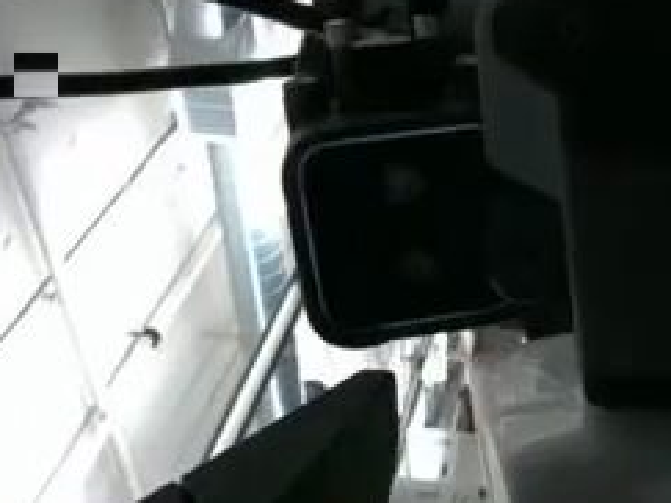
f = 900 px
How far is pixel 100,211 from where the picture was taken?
360.1 cm

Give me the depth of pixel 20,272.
326.2 cm

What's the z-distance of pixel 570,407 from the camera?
8.4 cm

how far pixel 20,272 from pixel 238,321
140.8 cm

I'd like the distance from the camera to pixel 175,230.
411.6 cm

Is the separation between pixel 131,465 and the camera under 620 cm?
yes

